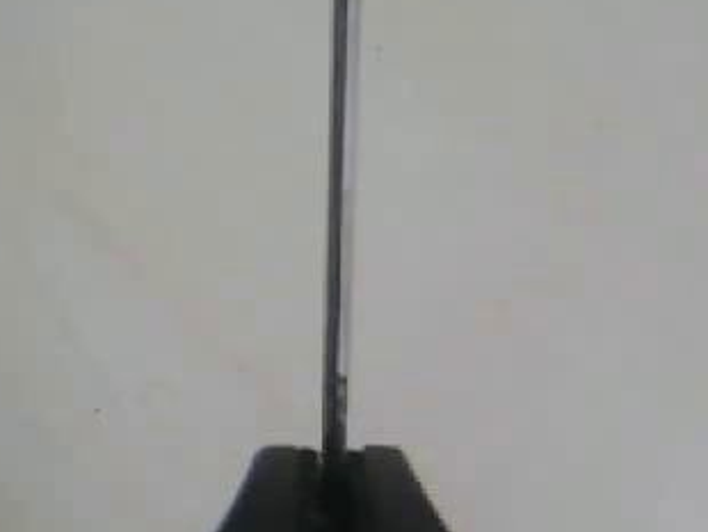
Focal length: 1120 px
The spot at (33, 418) has a depth from the camera of 25.7 cm.
The spot at (256, 261) appears at a camera distance of 24.4 cm.
The spot at (622, 49) lies at roughly 22.7 cm from the camera.
The z-distance from the camera to the spot at (375, 69) is 23.1 cm.
Along the camera's viewing axis, the spot at (94, 487) is 26.0 cm out.
The camera's distance to the spot at (293, 297) comes out to 24.5 cm.
